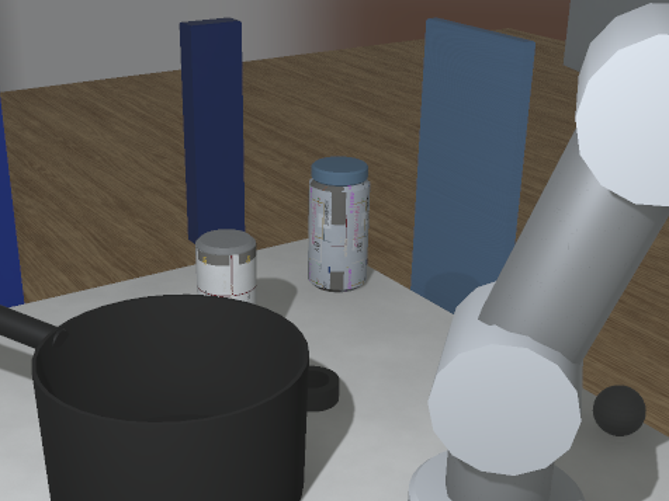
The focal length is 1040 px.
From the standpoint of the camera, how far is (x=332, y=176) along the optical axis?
42.33 inches

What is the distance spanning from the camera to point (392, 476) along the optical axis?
810 mm

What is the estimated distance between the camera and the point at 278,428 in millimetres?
709

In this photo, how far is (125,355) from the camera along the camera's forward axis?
0.843m

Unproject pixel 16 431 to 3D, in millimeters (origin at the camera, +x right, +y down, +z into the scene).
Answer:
(-266, 152, 856)

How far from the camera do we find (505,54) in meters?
2.569

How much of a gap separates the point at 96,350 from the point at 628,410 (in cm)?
43.5

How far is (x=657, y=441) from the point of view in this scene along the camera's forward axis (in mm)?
866

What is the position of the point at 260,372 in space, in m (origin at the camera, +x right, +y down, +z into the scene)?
(-0.060, 0.100, 0.842)

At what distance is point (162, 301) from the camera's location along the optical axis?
83.9 centimetres

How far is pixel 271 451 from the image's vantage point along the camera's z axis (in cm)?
70.9
